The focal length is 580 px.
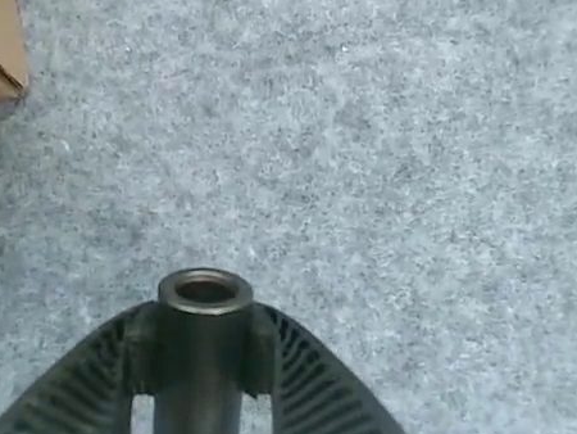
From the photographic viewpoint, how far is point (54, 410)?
90 mm

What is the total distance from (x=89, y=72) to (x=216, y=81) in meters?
0.036

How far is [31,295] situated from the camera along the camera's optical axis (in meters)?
0.154

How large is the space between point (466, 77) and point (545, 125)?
0.084 ft

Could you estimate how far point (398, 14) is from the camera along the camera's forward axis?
0.166 m

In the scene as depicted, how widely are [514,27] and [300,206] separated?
80 mm

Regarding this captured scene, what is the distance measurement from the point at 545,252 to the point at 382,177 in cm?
4.9

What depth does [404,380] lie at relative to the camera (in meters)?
0.156

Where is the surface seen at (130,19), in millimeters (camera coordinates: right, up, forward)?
(-45, 56, 163)

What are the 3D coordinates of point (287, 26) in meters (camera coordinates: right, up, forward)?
(0.000, 0.054, 0.165)

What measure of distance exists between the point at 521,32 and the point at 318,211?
0.254 feet

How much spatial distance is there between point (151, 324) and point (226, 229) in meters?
0.049

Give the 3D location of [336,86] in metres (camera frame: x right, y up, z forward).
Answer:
(0.014, 0.037, 0.163)

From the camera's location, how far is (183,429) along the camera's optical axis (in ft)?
0.379

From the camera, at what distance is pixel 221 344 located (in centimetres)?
11.0

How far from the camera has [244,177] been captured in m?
0.159

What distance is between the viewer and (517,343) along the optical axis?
0.519 ft

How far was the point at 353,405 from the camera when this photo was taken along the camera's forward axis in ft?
0.313
